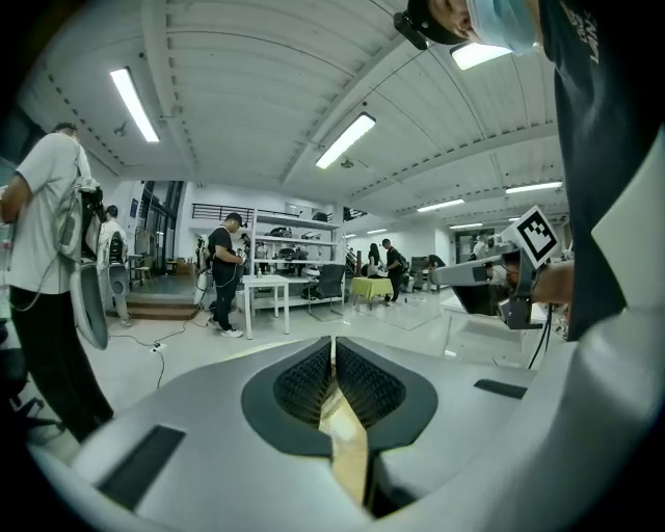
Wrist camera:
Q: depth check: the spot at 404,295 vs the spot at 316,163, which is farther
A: The spot at 404,295
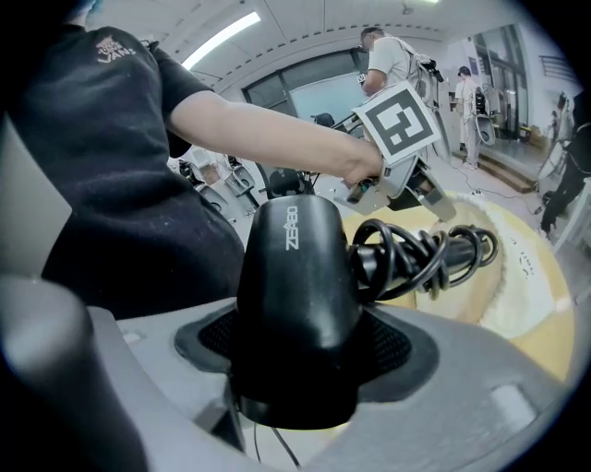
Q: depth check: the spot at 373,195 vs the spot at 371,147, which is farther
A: The spot at 373,195
